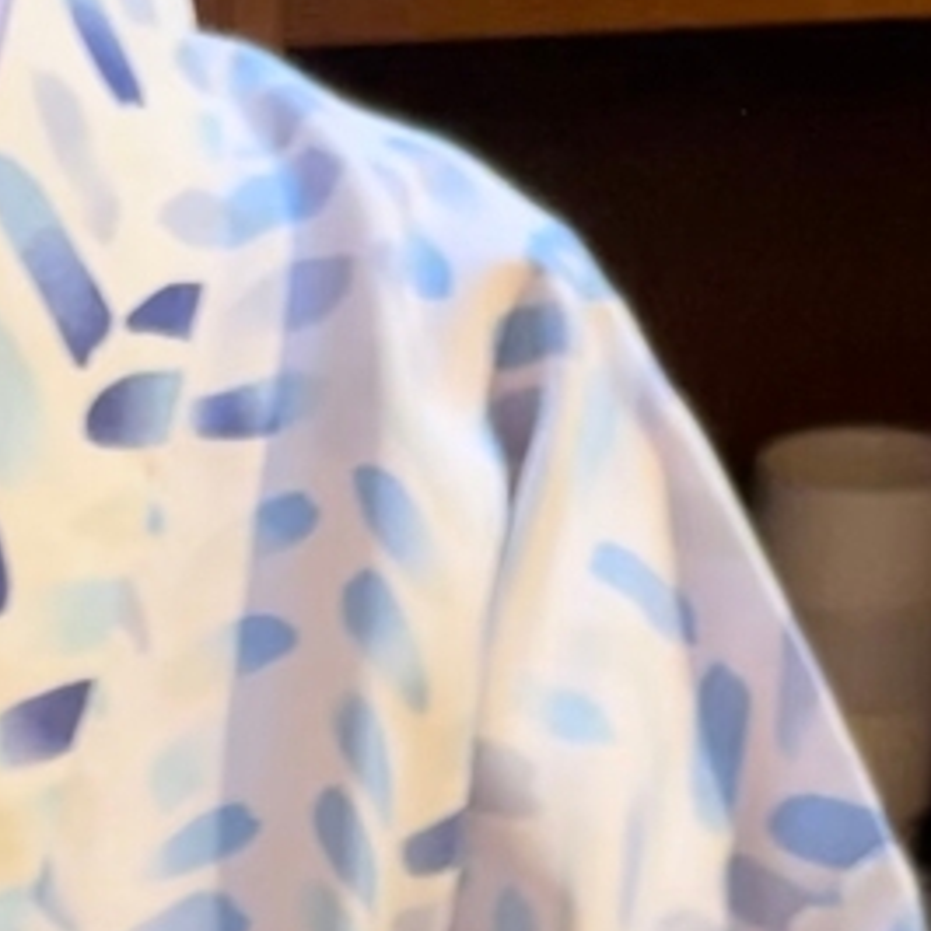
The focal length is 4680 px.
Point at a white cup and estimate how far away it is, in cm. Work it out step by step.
Pixel: (876, 582)
Opposite edges: (848, 428), (911, 831)
Span in the image = √((911 − 848)² + (831 − 428)²) = 408 px
Real span ≈ 11.2 cm
Distance = focal length × real span / span in the image = 4680 × 11.2 / 408 = 128.5 cm
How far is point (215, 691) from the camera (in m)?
0.857
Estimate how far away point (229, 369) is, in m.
0.854
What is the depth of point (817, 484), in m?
1.280
